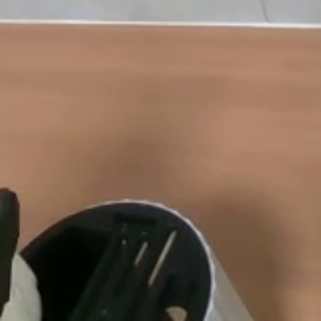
**How far is the spot at column 306, row 241 from where the picture was taken? (Unit: centimeters) Just the number.**
58.4

**how far away is the spot at column 176, row 129 from the spot at column 306, row 241
(Unit: centimeters) Just the number.**
23.9

**What's the depth to the spot at column 294, row 196? (Unit: centimeters) Just the number.**
62.5

**How far is the spot at column 229, row 44 from the spot at column 294, row 196? (Unit: centimeters) Just the number.**
28.4

**How far apart, point to point, are the spot at column 68, row 70 and the spot at column 129, row 131? (Unit: centimeters) Just the number.**
19.3

